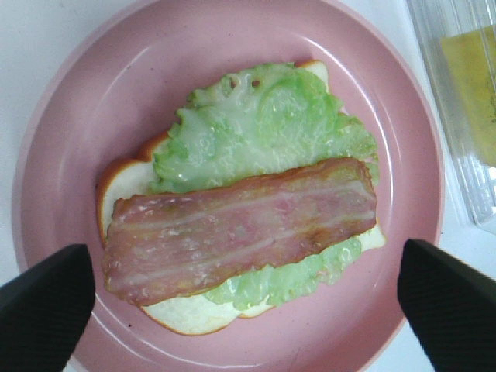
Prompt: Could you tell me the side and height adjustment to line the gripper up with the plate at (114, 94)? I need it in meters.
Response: 0.058 metres to the left and 0.042 metres up.

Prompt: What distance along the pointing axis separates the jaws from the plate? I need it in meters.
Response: Approx. 0.072 metres.

